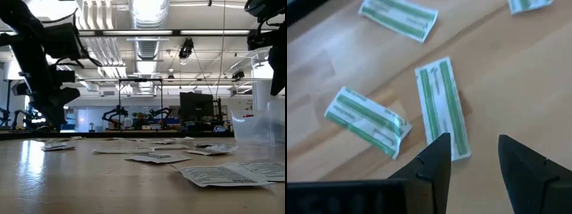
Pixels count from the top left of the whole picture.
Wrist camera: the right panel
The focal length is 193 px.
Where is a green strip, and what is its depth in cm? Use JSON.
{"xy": [440, 107], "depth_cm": 16.6}
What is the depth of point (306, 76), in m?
0.206
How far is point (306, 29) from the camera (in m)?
0.222
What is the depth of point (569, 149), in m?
0.141
